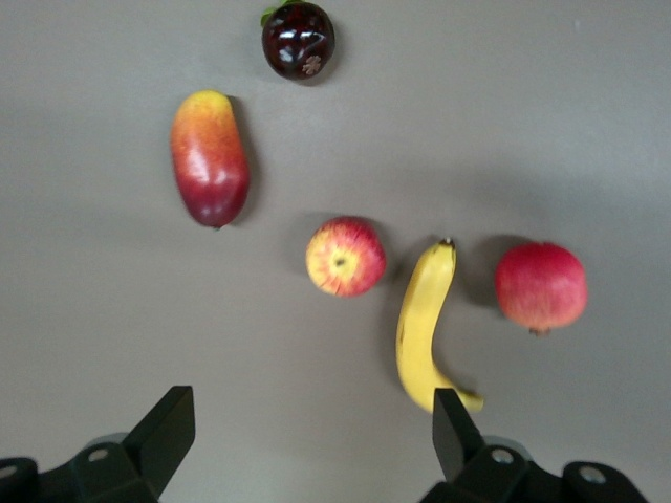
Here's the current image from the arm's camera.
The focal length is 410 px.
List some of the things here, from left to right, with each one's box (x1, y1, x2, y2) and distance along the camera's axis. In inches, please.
1. red yellow apple: [306, 216, 386, 297]; 13.8 in
2. yellow banana: [396, 239, 483, 413]; 15.0 in
3. red pomegranate: [495, 242, 588, 335]; 13.2 in

